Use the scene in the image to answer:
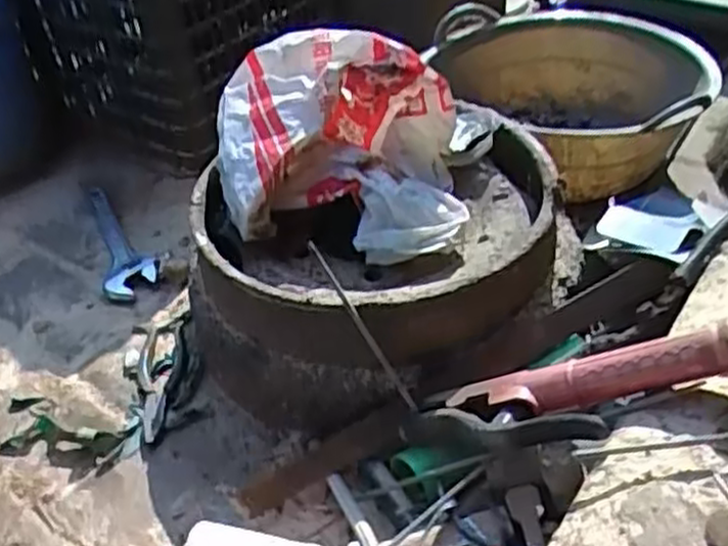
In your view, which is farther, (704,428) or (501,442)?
(501,442)

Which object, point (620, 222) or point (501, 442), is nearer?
point (501, 442)

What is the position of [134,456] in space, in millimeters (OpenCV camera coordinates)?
(-239, 191, 824)

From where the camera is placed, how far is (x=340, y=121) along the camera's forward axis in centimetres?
89.5

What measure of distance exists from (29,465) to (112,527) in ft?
0.43

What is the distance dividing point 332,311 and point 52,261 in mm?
608

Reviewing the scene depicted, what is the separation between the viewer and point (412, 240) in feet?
2.67

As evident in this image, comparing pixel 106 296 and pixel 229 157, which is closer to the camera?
pixel 229 157

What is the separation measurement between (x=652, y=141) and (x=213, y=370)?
1.951ft

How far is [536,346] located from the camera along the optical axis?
783 millimetres

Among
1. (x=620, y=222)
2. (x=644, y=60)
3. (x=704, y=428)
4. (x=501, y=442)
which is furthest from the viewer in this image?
(x=644, y=60)

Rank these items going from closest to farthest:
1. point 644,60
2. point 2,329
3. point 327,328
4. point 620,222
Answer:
point 327,328, point 620,222, point 2,329, point 644,60

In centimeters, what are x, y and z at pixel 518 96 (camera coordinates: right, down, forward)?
(24.4, -27.8, 126.7)

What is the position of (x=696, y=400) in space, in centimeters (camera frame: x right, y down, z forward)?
(24.6, 9.4, 60.0)

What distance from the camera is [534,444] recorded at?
0.63 metres

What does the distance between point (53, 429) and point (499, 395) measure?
0.49 m

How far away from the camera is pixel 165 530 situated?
74.6 centimetres

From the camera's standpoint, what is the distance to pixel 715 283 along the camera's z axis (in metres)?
0.74

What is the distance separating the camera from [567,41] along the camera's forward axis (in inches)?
49.29

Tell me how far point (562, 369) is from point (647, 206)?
387 millimetres

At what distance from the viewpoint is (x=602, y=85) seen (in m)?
1.25

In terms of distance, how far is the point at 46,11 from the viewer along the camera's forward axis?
154.3 cm

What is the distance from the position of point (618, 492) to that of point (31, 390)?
0.67 meters
